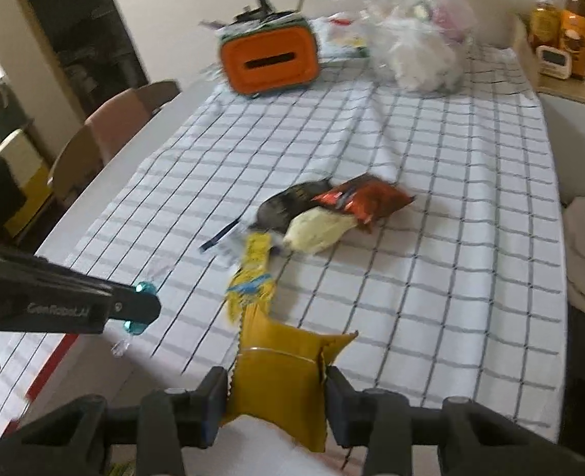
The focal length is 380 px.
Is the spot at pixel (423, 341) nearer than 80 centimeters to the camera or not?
yes

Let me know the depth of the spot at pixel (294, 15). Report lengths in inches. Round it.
27 inches

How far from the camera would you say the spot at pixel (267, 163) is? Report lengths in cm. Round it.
58 centimeters

